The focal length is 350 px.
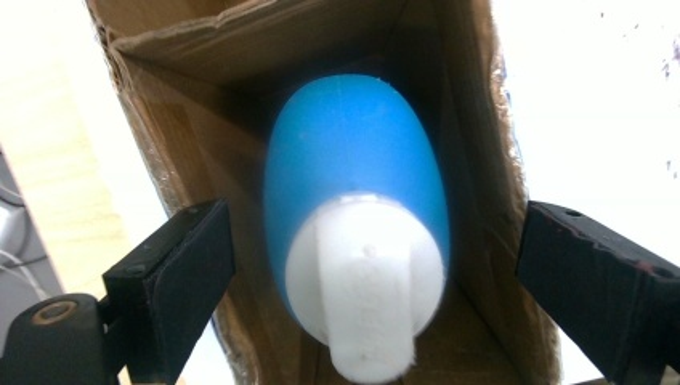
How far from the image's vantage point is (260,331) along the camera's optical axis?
0.430 ft

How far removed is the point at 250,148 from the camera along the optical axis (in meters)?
0.19

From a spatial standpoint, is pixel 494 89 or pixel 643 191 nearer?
pixel 494 89

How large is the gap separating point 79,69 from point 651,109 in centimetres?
42.5

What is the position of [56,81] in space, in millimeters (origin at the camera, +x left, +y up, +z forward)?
(220, 87, 269)

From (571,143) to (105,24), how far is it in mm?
287

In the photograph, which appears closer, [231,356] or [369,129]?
[369,129]

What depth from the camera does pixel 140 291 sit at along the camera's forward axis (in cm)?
6.0

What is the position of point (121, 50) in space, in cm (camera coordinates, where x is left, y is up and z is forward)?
(6.1, 4.0, 9.7)

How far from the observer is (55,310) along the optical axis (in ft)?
0.19

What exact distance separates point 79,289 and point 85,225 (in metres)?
0.06

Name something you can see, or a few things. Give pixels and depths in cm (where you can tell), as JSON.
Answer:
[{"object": "box", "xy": [481, 145], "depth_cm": 10.7}, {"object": "white cap", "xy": [364, 281]}, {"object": "bottle", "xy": [353, 151]}]

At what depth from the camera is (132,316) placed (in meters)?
0.06

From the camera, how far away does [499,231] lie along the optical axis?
4.41 inches

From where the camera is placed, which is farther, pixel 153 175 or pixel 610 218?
pixel 610 218

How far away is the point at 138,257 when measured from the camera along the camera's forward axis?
0.220 ft

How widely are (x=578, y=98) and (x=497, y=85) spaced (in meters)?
0.21

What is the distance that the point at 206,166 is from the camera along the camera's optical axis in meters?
0.13
